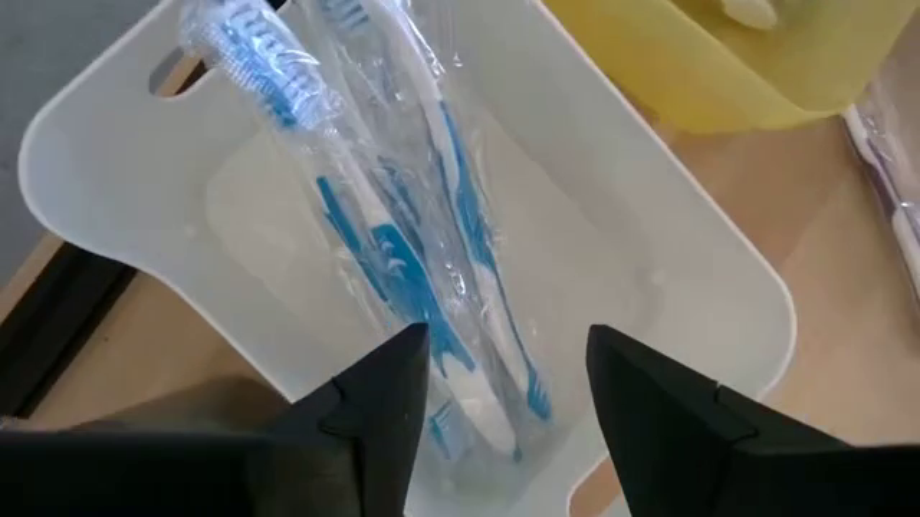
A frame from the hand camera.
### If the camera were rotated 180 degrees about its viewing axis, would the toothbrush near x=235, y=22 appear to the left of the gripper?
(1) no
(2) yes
1

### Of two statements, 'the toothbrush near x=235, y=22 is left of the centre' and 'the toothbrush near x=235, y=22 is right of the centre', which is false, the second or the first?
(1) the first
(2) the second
2

